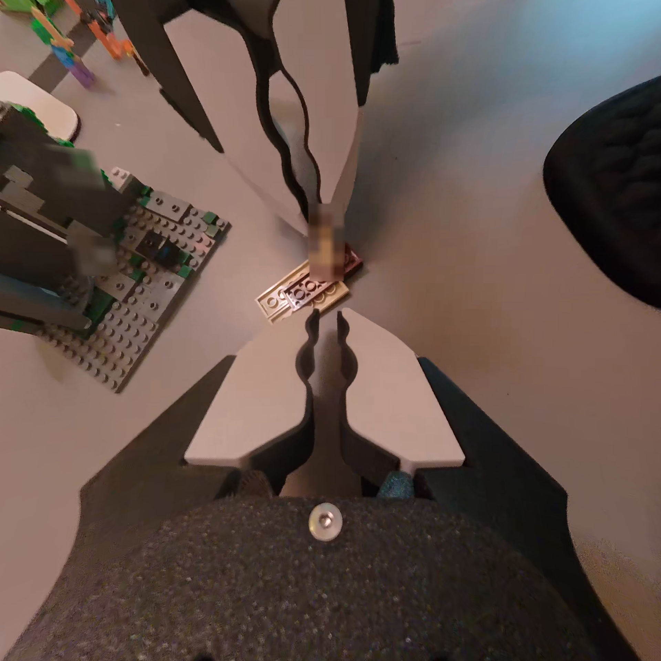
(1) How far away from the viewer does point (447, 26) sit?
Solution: 204 mm.
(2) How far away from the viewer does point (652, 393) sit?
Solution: 124 mm.
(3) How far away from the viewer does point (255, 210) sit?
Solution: 189 mm.
